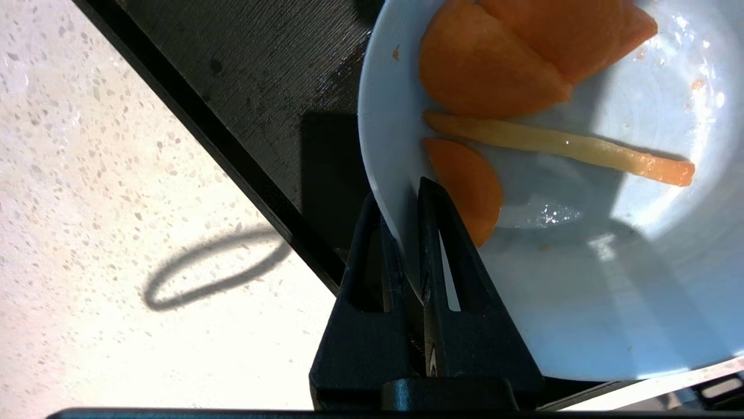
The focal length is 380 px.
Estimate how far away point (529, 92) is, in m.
0.128
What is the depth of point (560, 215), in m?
0.157
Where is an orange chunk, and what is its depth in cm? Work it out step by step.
Position in the image: (466, 175)
Endpoints: (445, 139), (494, 225)
Span in the image = √((494 − 445)² + (225 − 139)²) = 99 px
Physical span ≈ 4.0 cm
Depth = focal length × physical span ÷ span in the image = 380 × 4.0 ÷ 99 = 15.4 cm
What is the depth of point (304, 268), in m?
0.184
